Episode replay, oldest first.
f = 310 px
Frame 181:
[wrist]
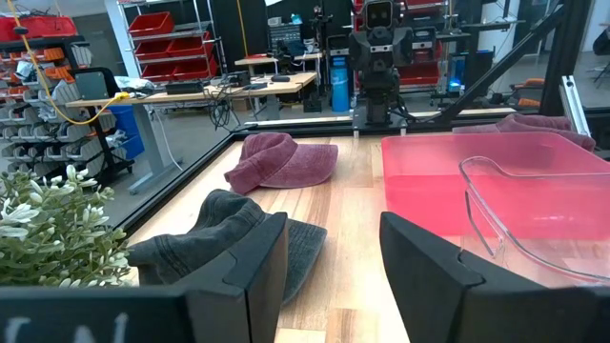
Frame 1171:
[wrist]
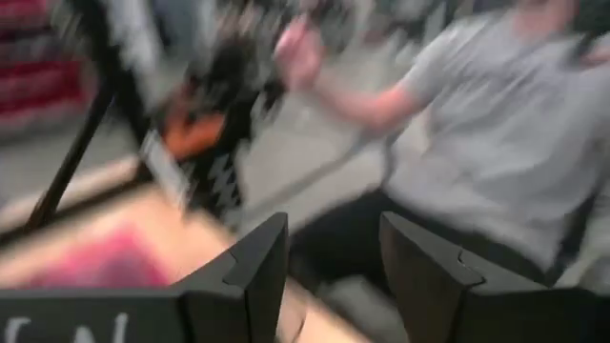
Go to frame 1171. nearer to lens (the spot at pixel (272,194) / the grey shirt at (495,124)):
The grey shirt at (495,124).
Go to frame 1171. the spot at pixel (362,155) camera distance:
80 inches.
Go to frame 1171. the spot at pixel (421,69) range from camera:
24 inches.
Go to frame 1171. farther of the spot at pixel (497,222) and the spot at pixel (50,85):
The spot at pixel (50,85).
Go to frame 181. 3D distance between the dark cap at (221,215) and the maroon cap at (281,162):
7 inches.
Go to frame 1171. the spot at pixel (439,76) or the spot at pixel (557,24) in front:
The spot at pixel (557,24).
